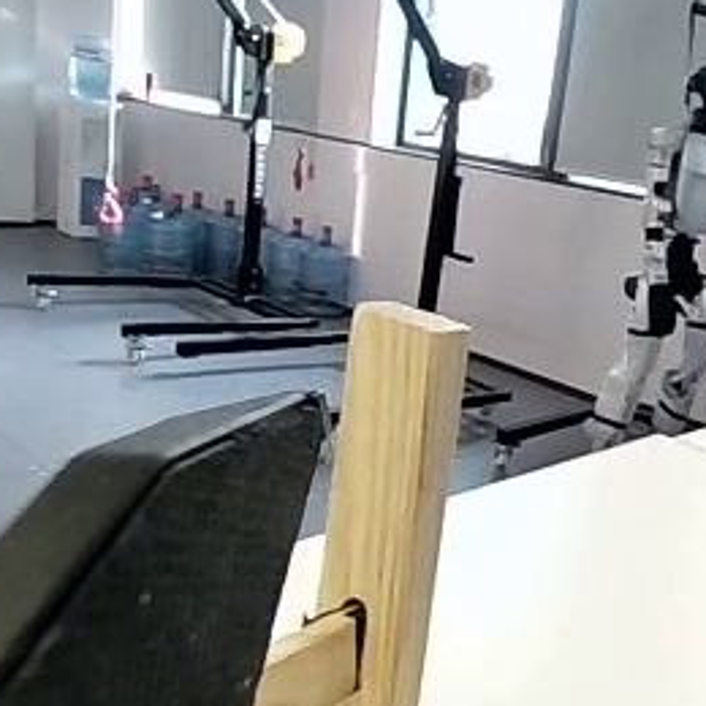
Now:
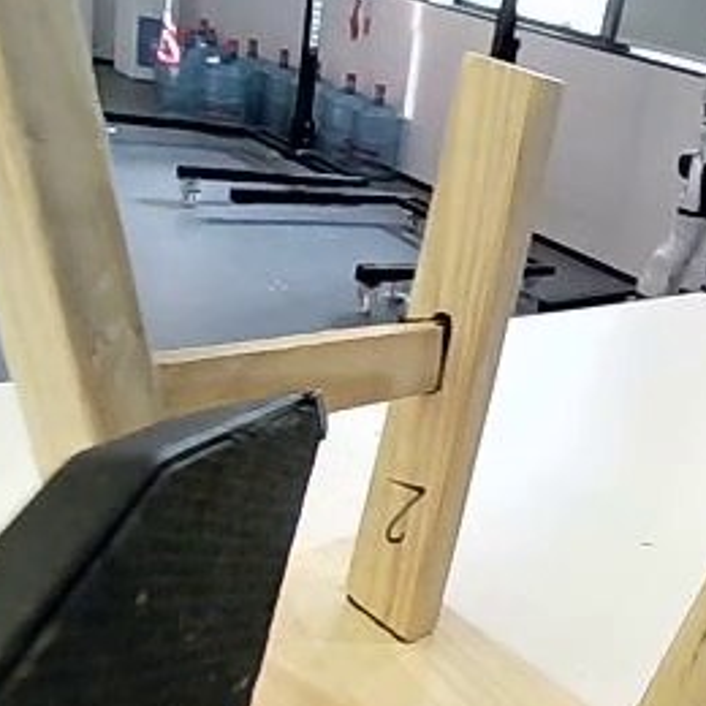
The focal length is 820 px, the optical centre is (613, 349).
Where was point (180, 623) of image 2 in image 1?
on the gripper
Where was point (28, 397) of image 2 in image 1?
out of view
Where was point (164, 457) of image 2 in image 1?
on the gripper
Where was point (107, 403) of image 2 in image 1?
out of view
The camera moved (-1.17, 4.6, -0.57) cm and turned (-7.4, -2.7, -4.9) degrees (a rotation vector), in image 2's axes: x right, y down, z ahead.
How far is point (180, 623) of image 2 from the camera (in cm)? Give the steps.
Same point in image 1: it moves with the camera, so can't triangulate
Depth ≈ 6.9 cm
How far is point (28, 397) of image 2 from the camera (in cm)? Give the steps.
Same point in image 1: out of view, so can't triangulate
Depth ≈ 15.9 cm
